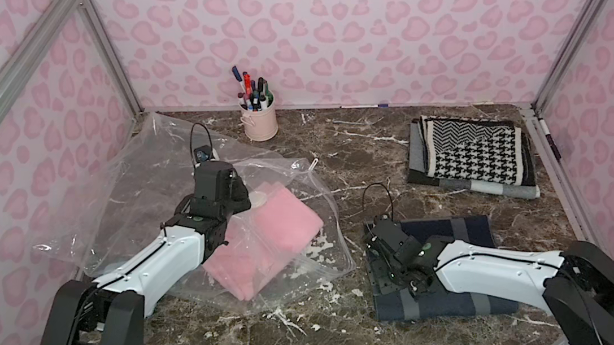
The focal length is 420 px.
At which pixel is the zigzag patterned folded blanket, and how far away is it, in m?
(435, 131), 1.089 m
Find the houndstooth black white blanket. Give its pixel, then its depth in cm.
(457, 148), 106.3 cm
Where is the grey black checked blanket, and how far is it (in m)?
(528, 188), 1.022 m
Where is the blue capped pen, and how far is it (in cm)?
(235, 71), 108.6 cm
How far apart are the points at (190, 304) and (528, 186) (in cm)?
82.4
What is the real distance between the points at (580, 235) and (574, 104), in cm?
35.6
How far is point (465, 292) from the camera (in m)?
0.619
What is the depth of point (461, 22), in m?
1.070
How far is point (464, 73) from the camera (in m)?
1.186
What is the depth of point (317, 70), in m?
1.179
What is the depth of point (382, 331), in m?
0.839
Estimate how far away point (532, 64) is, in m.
1.163
